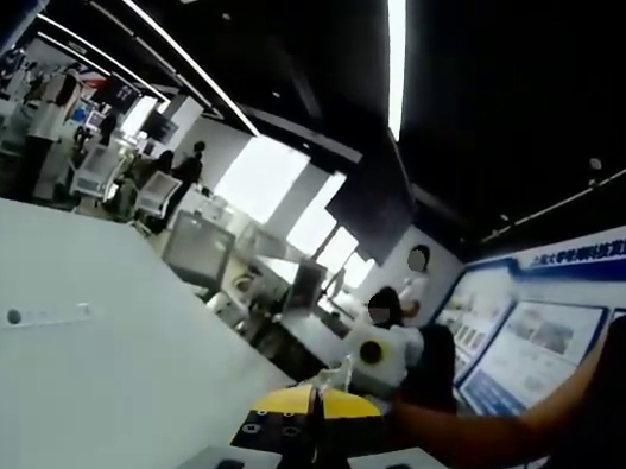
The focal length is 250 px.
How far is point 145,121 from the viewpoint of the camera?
2521mm

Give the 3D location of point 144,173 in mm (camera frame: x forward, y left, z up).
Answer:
(2493, 2023, 808)

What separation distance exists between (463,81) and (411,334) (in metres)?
2.279

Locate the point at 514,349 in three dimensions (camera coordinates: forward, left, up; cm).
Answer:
(133.0, -158.5, -82.6)

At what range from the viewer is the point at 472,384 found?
1.540 metres

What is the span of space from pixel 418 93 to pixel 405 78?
71.7 cm

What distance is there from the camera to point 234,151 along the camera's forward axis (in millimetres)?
5507

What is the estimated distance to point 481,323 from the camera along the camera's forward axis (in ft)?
7.068

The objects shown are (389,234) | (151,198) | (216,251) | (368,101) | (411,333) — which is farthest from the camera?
(368,101)

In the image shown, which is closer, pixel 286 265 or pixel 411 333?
pixel 411 333

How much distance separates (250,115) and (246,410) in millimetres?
5435

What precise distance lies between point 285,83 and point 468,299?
408.8 cm

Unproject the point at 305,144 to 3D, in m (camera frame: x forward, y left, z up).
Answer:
(4.946, 0.148, 1.862)

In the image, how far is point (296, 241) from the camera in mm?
4857

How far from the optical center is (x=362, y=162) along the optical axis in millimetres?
758

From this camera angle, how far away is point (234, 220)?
15.167ft

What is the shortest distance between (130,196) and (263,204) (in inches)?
114.02

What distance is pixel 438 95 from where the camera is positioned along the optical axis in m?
1.926

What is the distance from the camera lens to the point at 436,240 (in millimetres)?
4227

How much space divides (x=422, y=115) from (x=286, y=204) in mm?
3263

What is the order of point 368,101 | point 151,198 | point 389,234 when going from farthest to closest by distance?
point 368,101, point 151,198, point 389,234

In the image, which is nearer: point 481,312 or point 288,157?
point 481,312

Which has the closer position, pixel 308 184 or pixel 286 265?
pixel 286 265
